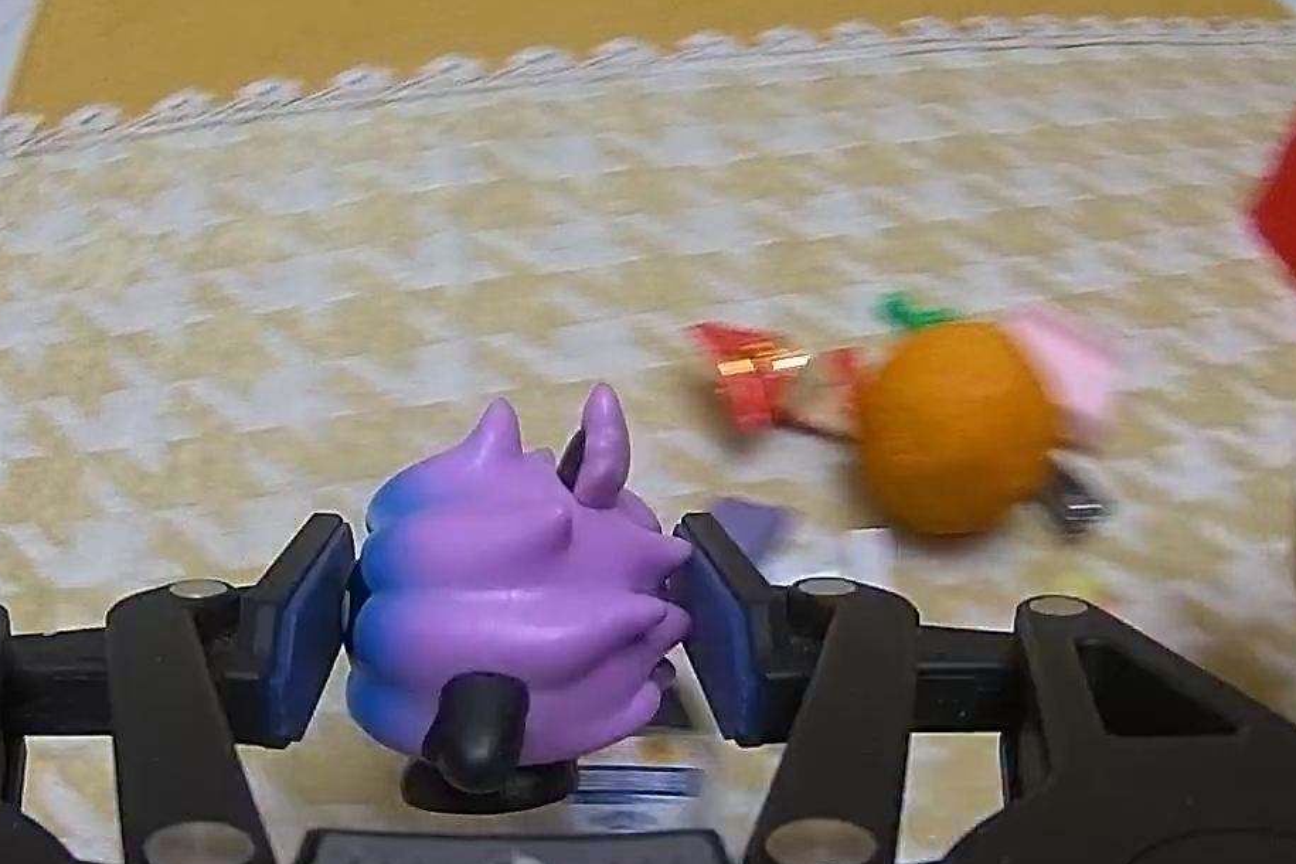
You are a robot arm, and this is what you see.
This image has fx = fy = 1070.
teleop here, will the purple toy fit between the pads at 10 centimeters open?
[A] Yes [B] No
[A]
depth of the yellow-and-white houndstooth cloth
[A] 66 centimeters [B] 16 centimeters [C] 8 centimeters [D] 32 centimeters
[D]
